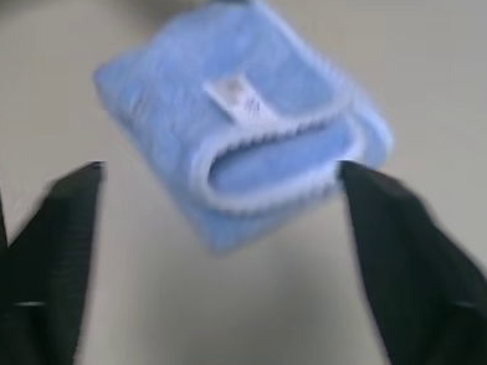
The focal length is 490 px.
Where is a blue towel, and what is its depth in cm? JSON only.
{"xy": [250, 140], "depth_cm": 25.5}
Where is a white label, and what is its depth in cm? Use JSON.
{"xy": [244, 107], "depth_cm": 27.8}
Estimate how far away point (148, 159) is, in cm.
29.1
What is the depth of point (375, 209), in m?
0.114
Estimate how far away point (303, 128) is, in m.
0.257
